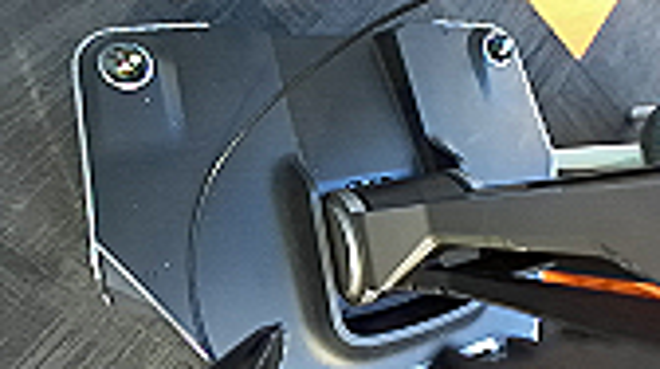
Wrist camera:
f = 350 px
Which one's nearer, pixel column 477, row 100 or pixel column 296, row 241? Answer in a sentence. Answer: The closer one is pixel column 296, row 241.
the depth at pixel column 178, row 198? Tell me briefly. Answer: Around 15.6 in.
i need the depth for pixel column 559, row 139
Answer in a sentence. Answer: It's about 42.9 in away.
